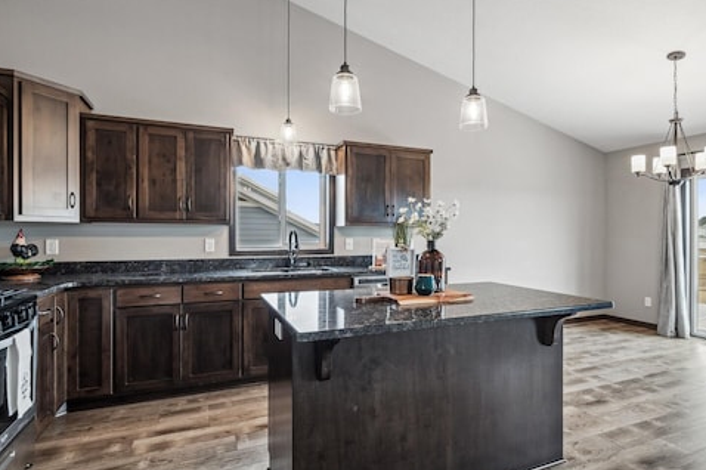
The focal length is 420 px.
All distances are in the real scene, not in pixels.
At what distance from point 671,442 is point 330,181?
3.62 metres

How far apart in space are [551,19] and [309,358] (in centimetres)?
354

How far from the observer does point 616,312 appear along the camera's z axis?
19.3 ft

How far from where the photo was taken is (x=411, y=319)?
1720 millimetres

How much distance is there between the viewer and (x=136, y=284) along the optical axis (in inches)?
132

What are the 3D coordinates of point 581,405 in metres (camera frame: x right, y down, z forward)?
(1.73, 1.29, 3.06)

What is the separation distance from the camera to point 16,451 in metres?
2.33

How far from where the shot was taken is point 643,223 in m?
5.47

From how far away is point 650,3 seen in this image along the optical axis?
305 centimetres

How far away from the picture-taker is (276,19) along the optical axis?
442cm

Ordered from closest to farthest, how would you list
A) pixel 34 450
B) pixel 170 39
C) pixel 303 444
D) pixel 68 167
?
1. pixel 303 444
2. pixel 34 450
3. pixel 68 167
4. pixel 170 39

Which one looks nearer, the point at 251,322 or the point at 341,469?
the point at 341,469

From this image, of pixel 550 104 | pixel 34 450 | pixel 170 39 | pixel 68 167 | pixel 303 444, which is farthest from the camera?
pixel 550 104

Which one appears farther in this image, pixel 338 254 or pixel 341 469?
pixel 338 254

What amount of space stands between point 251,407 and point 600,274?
208 inches

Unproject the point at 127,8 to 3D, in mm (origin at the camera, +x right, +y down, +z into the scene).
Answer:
(-1997, -2031, 3953)

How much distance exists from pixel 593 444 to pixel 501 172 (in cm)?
363

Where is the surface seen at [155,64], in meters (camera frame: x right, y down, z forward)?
(-1.78, -1.56, 4.01)

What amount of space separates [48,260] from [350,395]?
2868mm

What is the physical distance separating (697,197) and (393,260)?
5.00 m

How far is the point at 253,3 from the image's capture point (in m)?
4.34

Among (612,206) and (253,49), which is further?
(612,206)

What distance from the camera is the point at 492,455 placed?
7.00 ft
